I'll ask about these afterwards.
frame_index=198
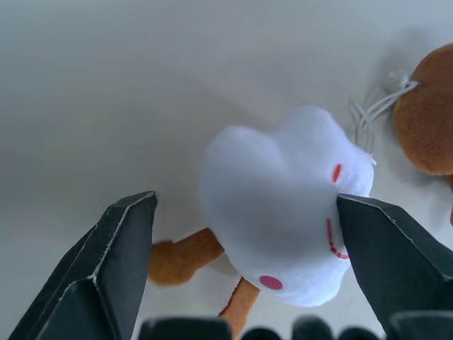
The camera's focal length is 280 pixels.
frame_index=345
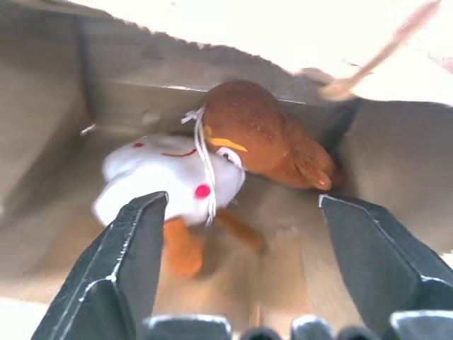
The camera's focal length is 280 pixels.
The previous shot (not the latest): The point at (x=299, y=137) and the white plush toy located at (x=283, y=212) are 1.1 inches apart.
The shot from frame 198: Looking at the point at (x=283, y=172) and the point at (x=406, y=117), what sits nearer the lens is the point at (x=283, y=172).
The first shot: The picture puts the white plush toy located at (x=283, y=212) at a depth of 3.5 inches.
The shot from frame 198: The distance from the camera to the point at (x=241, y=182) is 3.5 inches.
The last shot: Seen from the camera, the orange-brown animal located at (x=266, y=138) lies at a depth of 7.9 inches.
